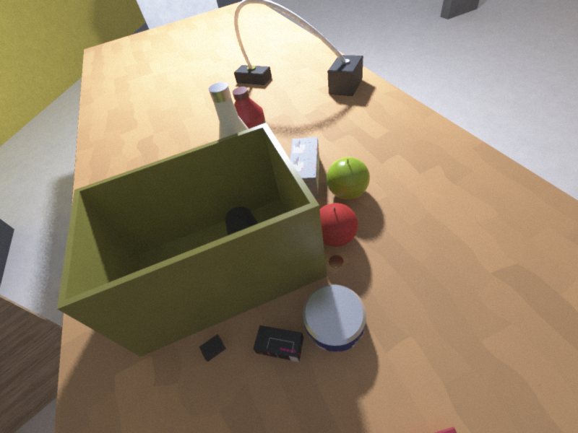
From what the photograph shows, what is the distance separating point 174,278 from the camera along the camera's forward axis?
1.161 feet

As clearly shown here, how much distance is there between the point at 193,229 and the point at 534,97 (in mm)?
2327

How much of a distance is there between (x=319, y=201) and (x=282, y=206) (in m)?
0.072

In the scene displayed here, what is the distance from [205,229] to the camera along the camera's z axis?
0.584 m

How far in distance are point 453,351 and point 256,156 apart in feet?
1.313

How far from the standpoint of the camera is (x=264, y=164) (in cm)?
53.1

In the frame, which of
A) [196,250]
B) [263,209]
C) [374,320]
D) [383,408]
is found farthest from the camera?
[263,209]

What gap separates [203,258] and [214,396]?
193 mm

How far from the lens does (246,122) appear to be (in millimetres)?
599

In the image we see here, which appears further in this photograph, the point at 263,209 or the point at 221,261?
the point at 263,209

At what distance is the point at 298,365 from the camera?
40.8cm

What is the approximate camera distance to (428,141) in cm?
65.8

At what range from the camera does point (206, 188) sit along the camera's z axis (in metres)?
0.523

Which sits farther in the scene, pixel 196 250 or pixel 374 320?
pixel 374 320

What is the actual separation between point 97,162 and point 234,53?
0.643 meters

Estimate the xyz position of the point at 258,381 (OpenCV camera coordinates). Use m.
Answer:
(-0.040, 0.217, 0.403)

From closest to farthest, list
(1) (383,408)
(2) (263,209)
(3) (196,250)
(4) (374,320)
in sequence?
(3) (196,250)
(1) (383,408)
(4) (374,320)
(2) (263,209)

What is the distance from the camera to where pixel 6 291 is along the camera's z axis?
155.1 cm

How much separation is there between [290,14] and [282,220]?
2.029 feet

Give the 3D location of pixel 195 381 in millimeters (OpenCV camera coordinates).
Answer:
(-126, 223, 414)

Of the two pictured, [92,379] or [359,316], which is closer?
[359,316]

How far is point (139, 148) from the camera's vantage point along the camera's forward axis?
2.647 feet

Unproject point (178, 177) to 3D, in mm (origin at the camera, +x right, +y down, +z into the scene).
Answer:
(-175, -62, 488)
